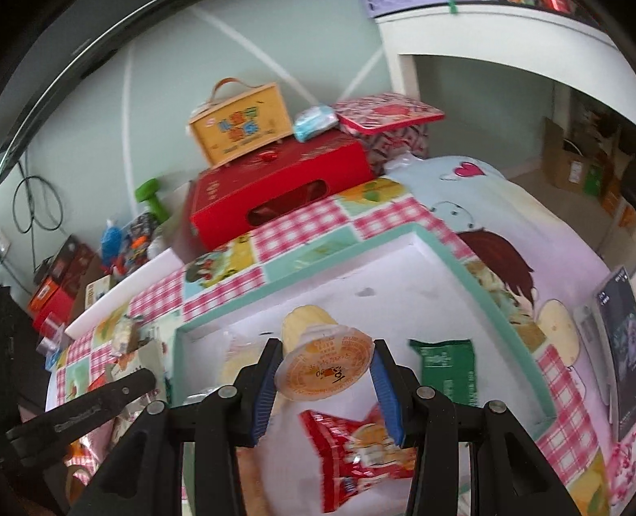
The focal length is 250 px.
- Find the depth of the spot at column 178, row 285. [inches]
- Roughly 12.8 in from the viewpoint.
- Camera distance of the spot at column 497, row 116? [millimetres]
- It's roughly 694 mm from the lens.
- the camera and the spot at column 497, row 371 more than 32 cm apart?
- no
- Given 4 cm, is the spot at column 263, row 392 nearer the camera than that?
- no
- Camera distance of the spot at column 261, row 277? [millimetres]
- I'd say 292 mm.
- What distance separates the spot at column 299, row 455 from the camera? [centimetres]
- Roughly 14.9 cm from the viewpoint.
